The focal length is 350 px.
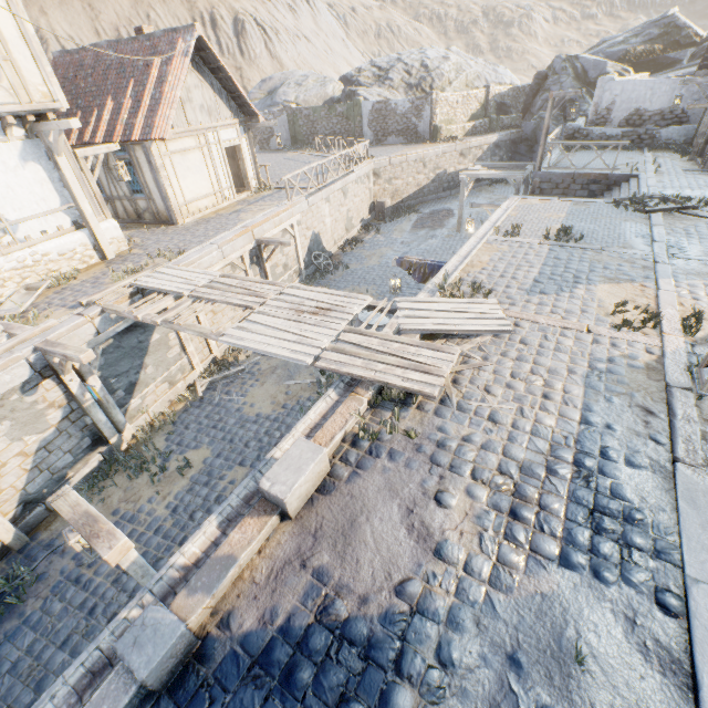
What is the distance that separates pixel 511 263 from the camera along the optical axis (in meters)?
8.73

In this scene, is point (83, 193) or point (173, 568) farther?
point (83, 193)

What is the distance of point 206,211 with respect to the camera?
15.2 m

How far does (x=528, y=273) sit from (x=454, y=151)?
71.2ft

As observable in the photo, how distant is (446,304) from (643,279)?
4.40m

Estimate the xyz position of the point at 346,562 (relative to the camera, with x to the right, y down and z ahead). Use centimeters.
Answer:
(-7, 207, 351)

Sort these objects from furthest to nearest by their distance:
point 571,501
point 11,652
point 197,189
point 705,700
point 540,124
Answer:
point 540,124
point 197,189
point 11,652
point 571,501
point 705,700

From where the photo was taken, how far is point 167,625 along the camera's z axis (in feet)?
9.36

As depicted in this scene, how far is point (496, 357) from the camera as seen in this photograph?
5.86m

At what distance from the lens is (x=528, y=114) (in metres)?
30.0

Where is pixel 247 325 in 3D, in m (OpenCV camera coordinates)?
(-2.06, -0.54, 6.82)

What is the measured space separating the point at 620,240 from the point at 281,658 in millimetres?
11444

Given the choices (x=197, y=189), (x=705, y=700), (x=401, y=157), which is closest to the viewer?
(x=705, y=700)

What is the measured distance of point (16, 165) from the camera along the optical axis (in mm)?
9344

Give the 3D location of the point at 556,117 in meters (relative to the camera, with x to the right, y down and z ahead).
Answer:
(15.15, -17.63, 26.42)

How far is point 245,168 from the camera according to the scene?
1711 centimetres

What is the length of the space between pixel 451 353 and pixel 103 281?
32.5 feet

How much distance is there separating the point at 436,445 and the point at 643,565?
7.22 ft

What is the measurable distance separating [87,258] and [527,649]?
13901mm

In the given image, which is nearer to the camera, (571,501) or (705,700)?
(705,700)

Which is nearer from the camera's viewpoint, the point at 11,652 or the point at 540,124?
the point at 11,652

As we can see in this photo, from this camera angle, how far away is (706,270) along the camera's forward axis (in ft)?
25.1

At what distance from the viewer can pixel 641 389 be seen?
5.02 metres
